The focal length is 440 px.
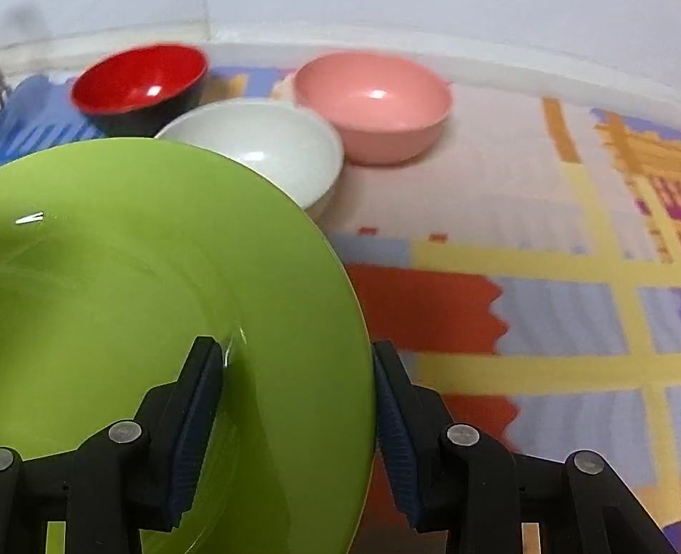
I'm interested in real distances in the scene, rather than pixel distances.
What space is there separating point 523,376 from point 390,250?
4.71 inches

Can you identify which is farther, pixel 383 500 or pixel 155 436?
pixel 383 500

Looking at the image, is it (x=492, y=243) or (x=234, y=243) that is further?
(x=492, y=243)

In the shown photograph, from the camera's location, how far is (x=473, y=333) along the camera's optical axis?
259 mm

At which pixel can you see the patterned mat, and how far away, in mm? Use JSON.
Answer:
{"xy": [644, 283], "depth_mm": 289}

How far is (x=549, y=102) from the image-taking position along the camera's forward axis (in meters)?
0.410

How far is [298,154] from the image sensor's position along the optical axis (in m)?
0.299

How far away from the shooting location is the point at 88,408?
0.120m

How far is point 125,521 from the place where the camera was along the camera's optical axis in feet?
0.175

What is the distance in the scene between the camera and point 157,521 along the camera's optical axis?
6.3cm

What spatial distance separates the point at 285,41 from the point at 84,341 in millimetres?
369

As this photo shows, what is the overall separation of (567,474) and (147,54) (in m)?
0.423

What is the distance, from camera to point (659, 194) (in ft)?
1.166

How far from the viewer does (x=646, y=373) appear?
243 millimetres

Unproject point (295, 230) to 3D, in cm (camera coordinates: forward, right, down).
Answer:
(13.3, -1.4, -1.4)

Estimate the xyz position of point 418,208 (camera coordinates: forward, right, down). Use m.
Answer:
(0.318, 0.057, -0.049)

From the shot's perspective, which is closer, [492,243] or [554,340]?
[554,340]

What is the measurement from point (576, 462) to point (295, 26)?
1.431 feet
